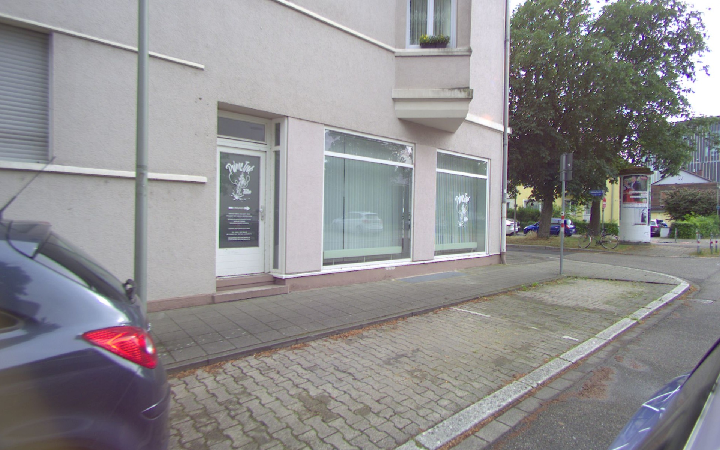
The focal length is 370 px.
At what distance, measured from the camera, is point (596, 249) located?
17999mm

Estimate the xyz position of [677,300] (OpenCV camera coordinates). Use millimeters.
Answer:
(6033, 1443, 6975)

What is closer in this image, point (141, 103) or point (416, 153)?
point (141, 103)

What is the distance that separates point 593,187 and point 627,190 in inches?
91.6

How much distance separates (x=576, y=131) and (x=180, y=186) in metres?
21.8

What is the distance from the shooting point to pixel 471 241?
10.5 m

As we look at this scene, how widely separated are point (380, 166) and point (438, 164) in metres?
2.10

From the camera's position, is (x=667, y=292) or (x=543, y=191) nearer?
(x=667, y=292)

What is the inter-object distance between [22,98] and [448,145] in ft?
26.2

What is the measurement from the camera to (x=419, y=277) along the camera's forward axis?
839 centimetres

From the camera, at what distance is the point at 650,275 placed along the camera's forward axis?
9.61 metres

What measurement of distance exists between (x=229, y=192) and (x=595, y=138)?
23.2 meters

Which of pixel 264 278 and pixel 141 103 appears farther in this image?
pixel 264 278

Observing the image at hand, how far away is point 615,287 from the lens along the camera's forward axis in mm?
7913

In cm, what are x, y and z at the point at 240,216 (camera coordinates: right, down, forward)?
(-196, -6, 635)

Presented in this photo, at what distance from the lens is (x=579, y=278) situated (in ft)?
29.5

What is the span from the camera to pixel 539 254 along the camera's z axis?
48.0 ft

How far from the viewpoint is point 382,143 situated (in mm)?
8410

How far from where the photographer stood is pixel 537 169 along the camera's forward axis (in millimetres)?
20357

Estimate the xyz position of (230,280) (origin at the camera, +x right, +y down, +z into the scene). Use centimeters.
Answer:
(-201, 93, 601)

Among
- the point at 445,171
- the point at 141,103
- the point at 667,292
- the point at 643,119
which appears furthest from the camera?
the point at 643,119

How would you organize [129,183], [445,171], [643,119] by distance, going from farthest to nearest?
1. [643,119]
2. [445,171]
3. [129,183]

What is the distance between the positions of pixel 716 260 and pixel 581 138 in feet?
31.0
